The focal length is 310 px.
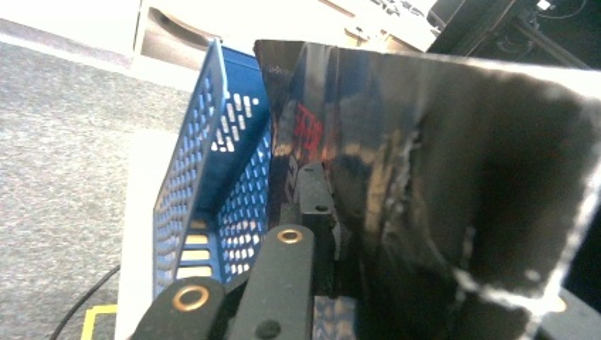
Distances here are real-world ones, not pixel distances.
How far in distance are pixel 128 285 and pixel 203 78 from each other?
0.259 meters

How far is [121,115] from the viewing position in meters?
1.313

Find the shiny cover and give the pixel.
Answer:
[440,191]

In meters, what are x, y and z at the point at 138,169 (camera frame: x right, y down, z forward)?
(-0.245, -0.001, 0.460)

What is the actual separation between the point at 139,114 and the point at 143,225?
1.133 m

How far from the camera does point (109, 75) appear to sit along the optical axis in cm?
142.6

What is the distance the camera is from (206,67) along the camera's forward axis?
27.7 cm

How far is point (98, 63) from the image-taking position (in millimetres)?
1440

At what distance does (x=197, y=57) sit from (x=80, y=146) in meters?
1.001

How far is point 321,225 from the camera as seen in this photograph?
83 millimetres

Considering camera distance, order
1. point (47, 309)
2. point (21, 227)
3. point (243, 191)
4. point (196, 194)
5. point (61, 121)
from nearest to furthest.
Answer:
point (196, 194) → point (243, 191) → point (47, 309) → point (21, 227) → point (61, 121)

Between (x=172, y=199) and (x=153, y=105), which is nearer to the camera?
(x=172, y=199)

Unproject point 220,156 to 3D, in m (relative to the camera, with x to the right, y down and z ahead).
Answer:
(-0.100, -0.017, 0.382)

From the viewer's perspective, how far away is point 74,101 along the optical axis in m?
1.237

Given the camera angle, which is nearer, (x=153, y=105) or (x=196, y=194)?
(x=196, y=194)

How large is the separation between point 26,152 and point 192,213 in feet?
3.680

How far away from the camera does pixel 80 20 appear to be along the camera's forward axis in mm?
1322

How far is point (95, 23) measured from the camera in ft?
4.420
